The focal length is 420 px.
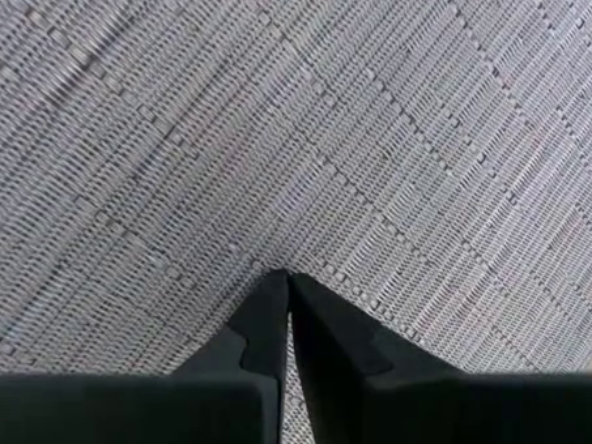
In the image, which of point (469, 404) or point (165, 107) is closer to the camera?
point (469, 404)

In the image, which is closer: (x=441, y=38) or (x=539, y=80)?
(x=441, y=38)

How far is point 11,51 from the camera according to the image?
6.9 cm

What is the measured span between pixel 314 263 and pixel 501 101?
0.242 feet

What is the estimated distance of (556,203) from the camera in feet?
0.506

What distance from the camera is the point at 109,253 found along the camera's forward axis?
3.36 inches

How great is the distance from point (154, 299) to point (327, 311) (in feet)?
0.121

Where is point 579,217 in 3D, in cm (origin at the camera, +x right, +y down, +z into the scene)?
(10.2, -0.2, 16.3)

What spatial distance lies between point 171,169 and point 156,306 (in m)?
0.030

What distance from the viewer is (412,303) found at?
0.130 meters

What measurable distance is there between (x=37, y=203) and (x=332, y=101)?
67 mm

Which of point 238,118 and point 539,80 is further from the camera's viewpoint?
point 539,80

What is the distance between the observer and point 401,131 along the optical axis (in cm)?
11.2

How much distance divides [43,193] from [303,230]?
0.058m

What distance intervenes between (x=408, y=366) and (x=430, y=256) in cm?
7.2

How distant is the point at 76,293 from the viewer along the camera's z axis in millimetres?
84

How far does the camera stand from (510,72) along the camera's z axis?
0.128 metres

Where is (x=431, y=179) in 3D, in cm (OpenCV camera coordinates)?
(3.7, -1.2, 12.2)

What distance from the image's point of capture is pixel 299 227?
0.103 metres

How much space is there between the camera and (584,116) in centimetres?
15.0

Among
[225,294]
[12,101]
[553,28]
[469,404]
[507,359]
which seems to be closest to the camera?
[469,404]

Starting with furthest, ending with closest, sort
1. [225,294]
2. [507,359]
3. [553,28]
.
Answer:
[507,359] > [553,28] > [225,294]

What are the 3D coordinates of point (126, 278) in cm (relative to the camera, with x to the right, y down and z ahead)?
(-3.6, 1.2, 8.7)
